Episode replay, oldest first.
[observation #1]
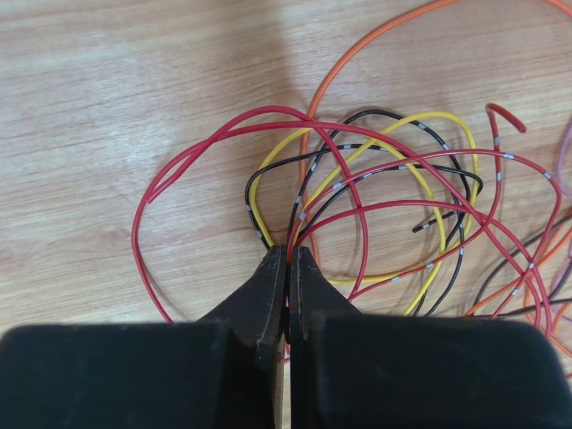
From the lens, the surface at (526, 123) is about 0.137 m away.
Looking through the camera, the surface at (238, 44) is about 0.115 m away.
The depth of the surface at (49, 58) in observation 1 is 0.112 m.
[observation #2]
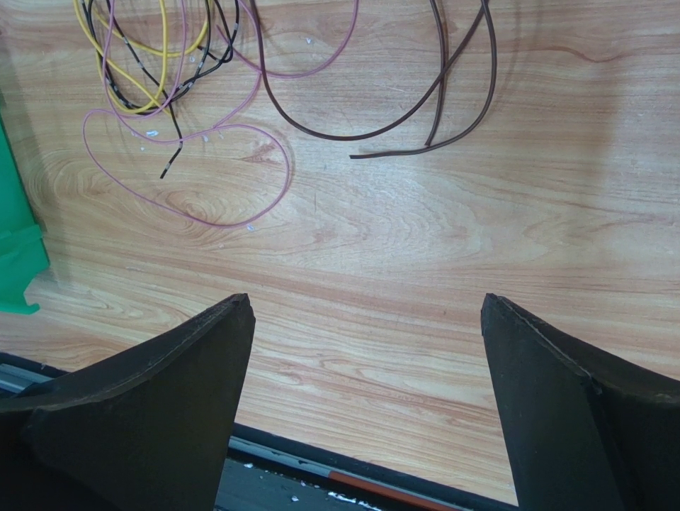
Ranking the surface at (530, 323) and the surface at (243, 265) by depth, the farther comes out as the surface at (243, 265).
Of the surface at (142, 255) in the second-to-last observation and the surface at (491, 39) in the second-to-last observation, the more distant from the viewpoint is the surface at (142, 255) in the second-to-last observation.
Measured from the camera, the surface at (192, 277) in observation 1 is 0.157 m away.
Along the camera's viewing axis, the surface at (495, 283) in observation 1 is 0.175 m out.
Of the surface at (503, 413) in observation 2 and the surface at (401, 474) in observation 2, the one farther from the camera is the surface at (401, 474) in observation 2.
